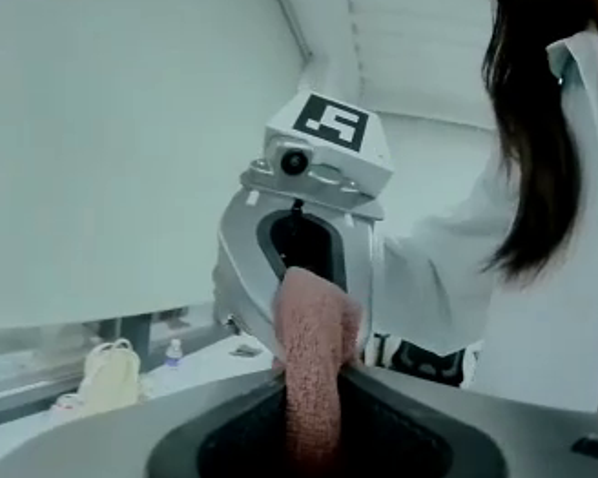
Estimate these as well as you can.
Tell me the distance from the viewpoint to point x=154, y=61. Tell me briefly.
The camera is separated from point x=154, y=61 by 0.786 m.
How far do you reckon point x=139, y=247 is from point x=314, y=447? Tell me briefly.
A string stretched from point x=139, y=247 to point x=314, y=447 would measure 1.012 m.
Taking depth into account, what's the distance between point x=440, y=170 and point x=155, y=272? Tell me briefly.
Going straight from point x=440, y=170 to point x=155, y=272 covers 2.501 m.
